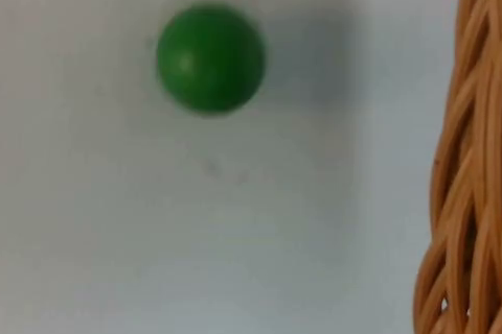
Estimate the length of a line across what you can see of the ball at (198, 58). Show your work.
True size ≈ 4.5 cm
Endpoints: (156, 58), (265, 58)
Size in pixels = 265 - 156 = 109 px
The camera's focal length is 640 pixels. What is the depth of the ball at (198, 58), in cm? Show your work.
Depth = focal length * true size / size in pixels = 640 * 4.5 / 109 = 26.4 cm
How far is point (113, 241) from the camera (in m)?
0.283
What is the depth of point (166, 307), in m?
0.299
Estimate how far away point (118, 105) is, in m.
0.273
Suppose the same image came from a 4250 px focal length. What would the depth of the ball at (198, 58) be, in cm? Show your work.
Depth = focal length * true size / size in pixels = 4250 * 4.5 / 109 = 175.5 cm
